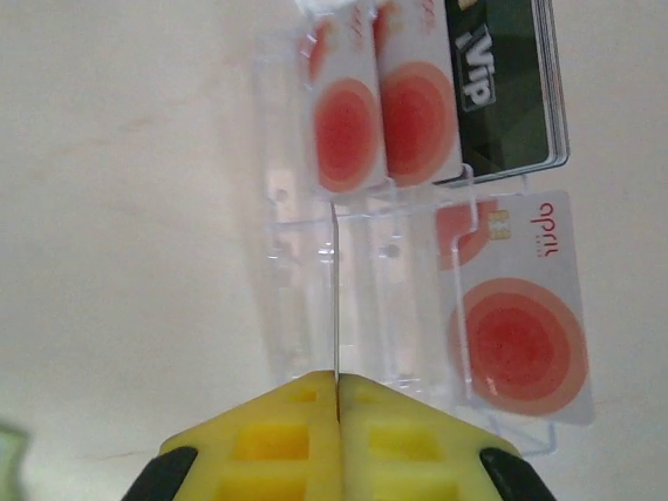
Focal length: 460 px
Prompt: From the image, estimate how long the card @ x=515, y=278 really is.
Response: ~8.5 cm

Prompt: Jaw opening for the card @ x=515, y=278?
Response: ~5.6 cm

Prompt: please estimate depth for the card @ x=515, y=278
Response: ~18.1 cm

